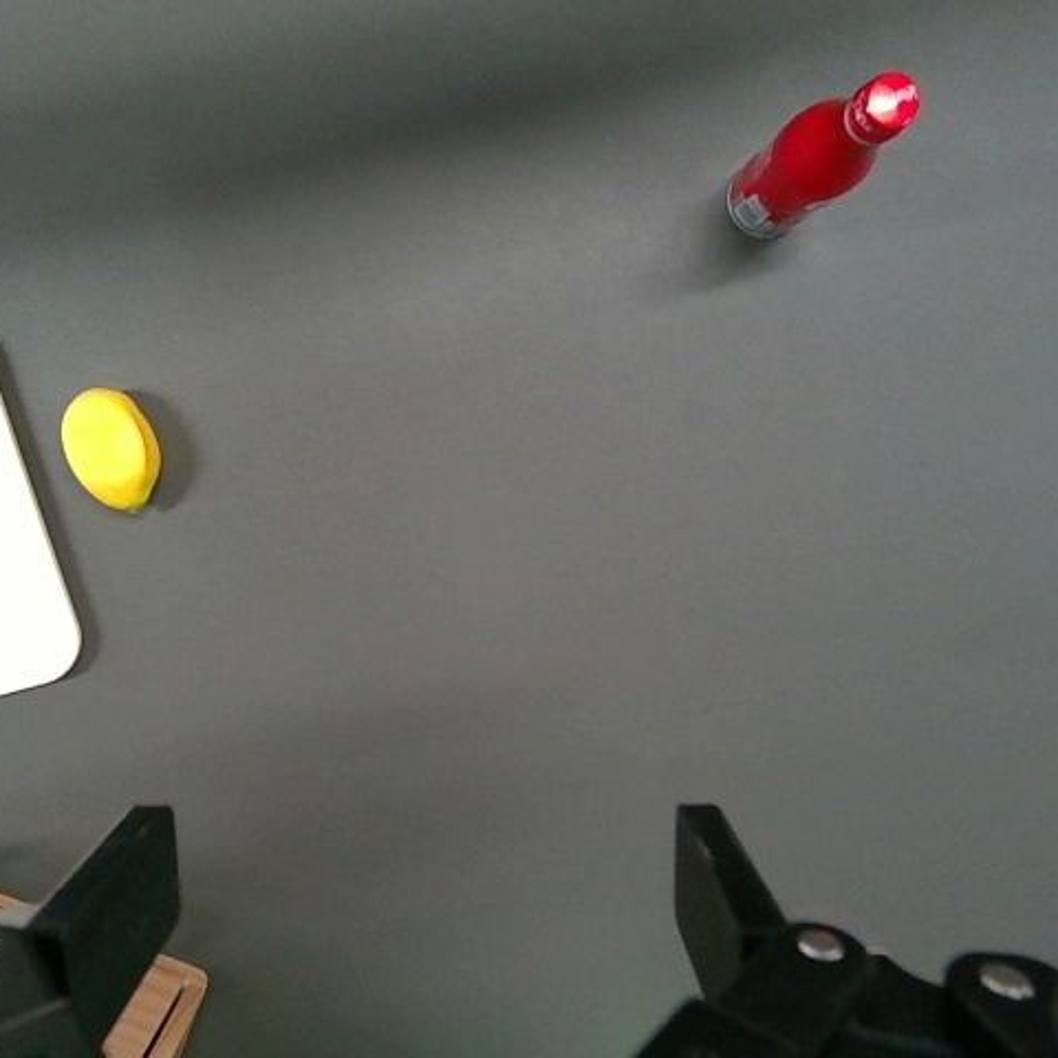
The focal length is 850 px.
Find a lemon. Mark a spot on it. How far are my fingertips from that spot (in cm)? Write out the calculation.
Where the fingertips would meet: at (418, 821), depth ≈ 15.5 cm
Lemon: at (104, 430), depth ≈ 57.0 cm
Forward = object depth - fingertip depth = 57.0 - 15.5 = 41.5 cm
Right of the fingertips ≈ -23.7 cm
Down from the fingertips ≈ -12.0 cm
Total distance = √(forward² + right² + down²) = √(41.5² + (-23.7)² + (-12.0)²) = 49.3 cm
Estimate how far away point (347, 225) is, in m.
0.592
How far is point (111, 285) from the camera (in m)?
0.596
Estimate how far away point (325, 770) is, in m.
0.642
